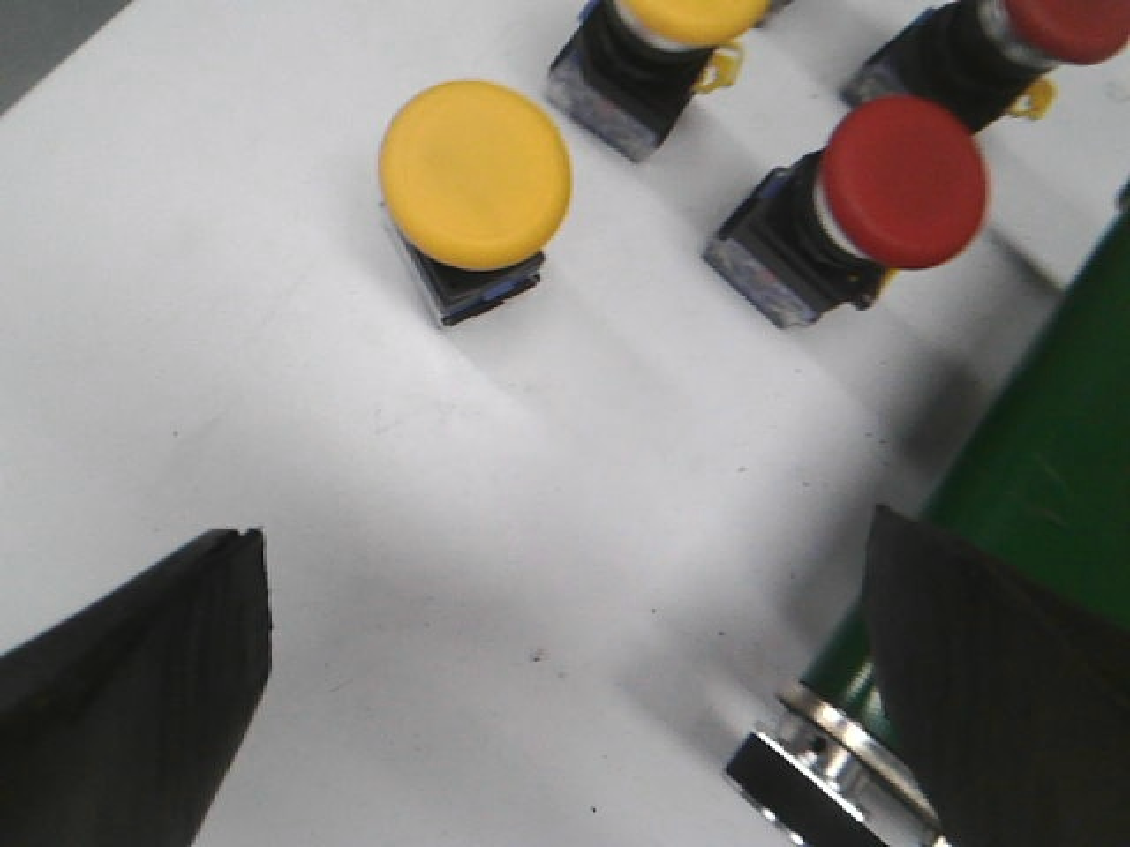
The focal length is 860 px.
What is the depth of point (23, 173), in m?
0.225
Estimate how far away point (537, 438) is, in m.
0.241
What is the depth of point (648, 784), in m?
0.236
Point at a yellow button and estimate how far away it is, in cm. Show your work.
Location: (477, 184)
Opposite edges: (380, 175), (569, 175)
Size in pixels = 569 - 380 = 189 px
Physical size ≈ 3.7 cm
Distance from the camera = focal length × physical size / size in pixels = 860 × 3.7 / 189 = 16.8 cm
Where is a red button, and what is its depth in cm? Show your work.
Location: (904, 180)
Opposite edges: (843, 119), (966, 242)
Size in pixels = √((966 - 843)² + (242 - 119)²) = 174 px
Physical size ≈ 3.7 cm
Distance from the camera = focal length × physical size / size in pixels = 860 × 3.7 / 174 = 18.3 cm
